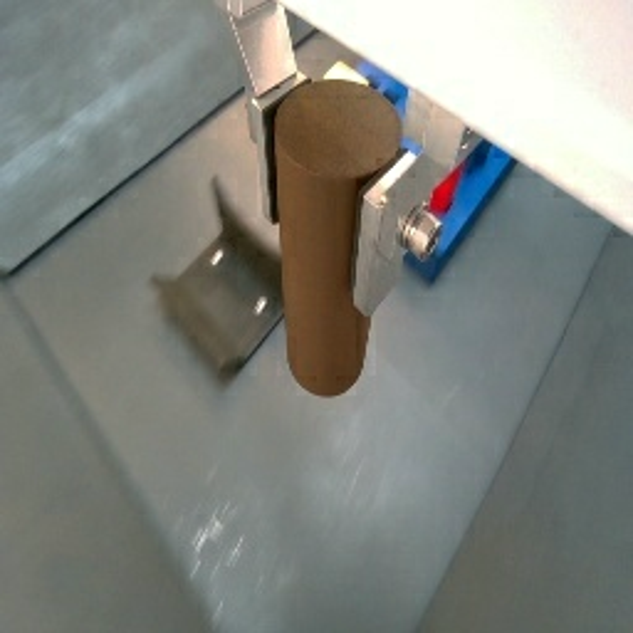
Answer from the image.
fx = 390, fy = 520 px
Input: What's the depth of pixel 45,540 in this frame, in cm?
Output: 29.7 cm
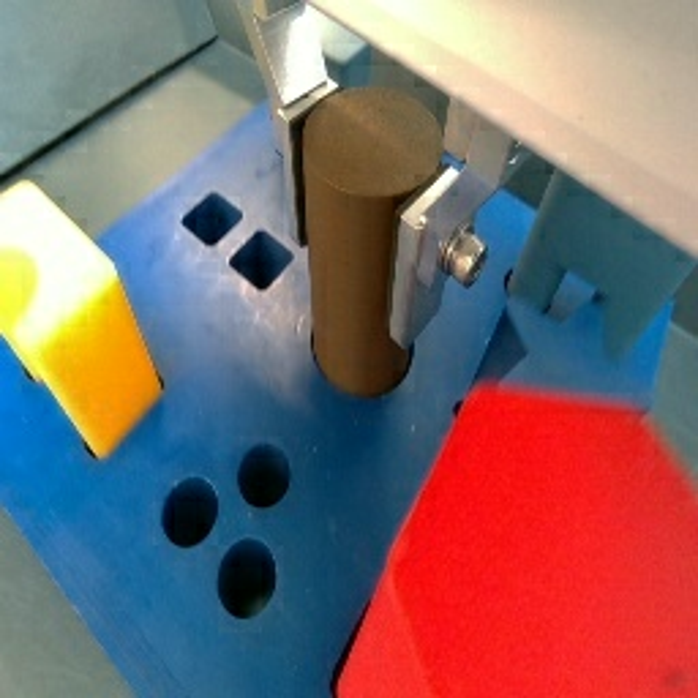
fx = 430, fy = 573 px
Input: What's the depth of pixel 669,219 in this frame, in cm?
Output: 6.1 cm
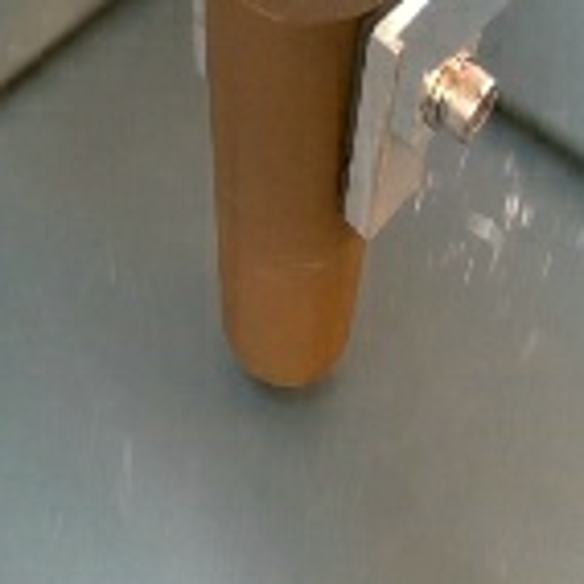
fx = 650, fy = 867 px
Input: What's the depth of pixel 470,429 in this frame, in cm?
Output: 20.5 cm
